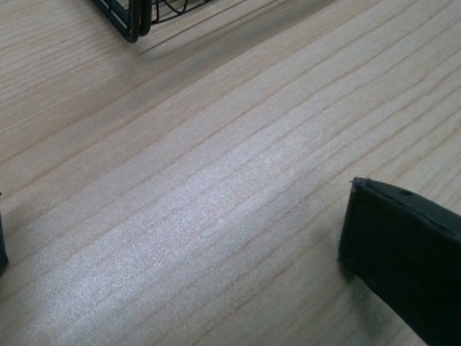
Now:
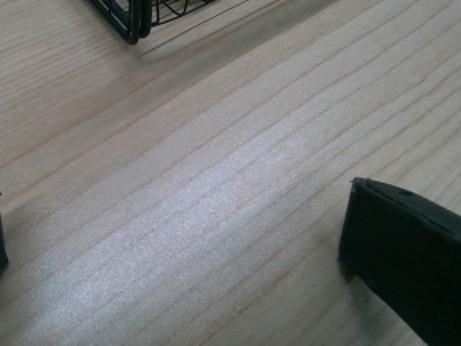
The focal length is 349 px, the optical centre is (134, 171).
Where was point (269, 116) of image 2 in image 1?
[268, 114]
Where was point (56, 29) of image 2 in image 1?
[57, 27]
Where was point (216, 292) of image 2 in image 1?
[214, 288]
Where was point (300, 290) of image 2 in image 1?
[297, 287]
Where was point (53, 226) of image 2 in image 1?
[52, 222]
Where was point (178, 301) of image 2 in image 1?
[175, 298]
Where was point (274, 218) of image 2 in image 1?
[272, 216]
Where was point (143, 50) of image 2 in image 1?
[142, 48]
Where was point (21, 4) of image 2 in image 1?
[22, 1]
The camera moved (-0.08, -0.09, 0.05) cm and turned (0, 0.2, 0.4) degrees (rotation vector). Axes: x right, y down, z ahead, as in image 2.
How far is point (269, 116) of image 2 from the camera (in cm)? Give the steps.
Same point in image 1: (268, 114)
Lens distortion: small
Without the rotation = (268, 114) rotated by (0, -0.2, -0.4) degrees = (266, 113)
Parallax in x = 266 - 269 = -3 px, too small to triangulate
Depth ≈ 11.7 cm
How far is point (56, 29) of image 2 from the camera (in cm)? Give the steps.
Same point in image 1: (57, 27)
Lens distortion: small
Without the rotation = (57, 27) rotated by (0, -0.2, -0.4) degrees = (55, 27)
Parallax in y = 27 - 29 = -2 px, too small to triangulate
Depth ≈ 13.6 cm
